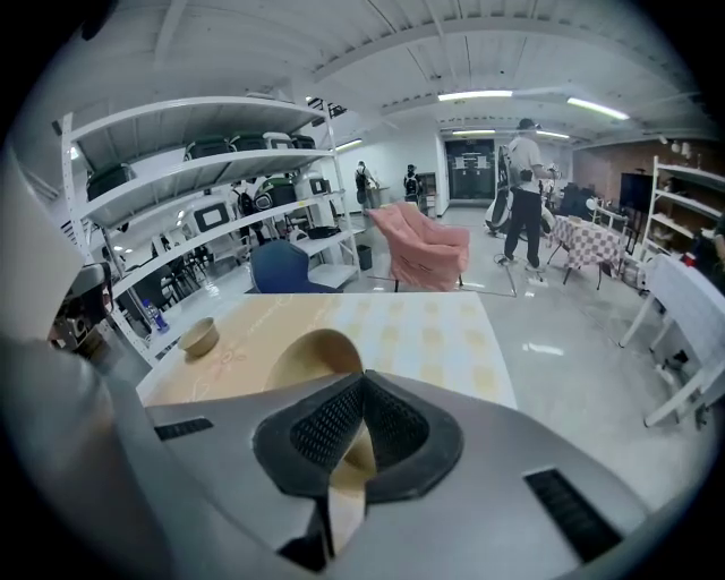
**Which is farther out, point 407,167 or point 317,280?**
Point 407,167

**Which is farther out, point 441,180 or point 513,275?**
Point 441,180

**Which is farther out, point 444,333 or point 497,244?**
Point 497,244

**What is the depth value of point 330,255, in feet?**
7.6 ft

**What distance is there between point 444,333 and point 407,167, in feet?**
17.5 ft

